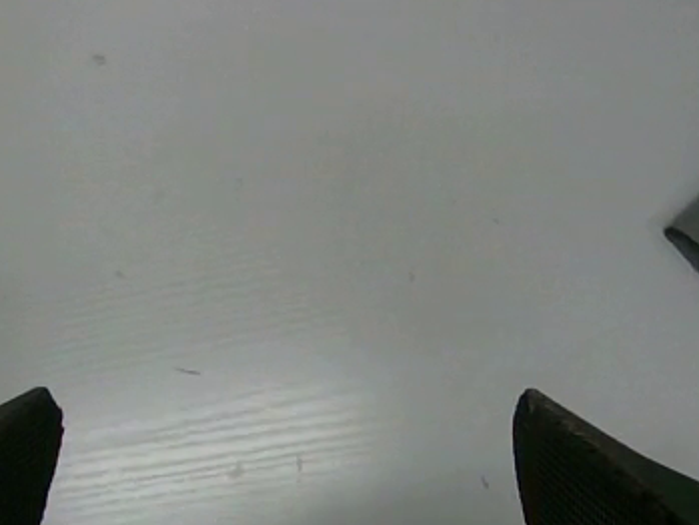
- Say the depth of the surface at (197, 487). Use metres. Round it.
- 0.34 metres
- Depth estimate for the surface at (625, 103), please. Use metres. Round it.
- 0.41 metres
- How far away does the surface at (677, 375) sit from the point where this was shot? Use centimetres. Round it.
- 37 centimetres
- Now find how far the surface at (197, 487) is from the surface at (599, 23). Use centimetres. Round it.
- 31 centimetres
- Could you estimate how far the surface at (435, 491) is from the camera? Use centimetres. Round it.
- 35 centimetres
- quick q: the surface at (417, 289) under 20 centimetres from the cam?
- No
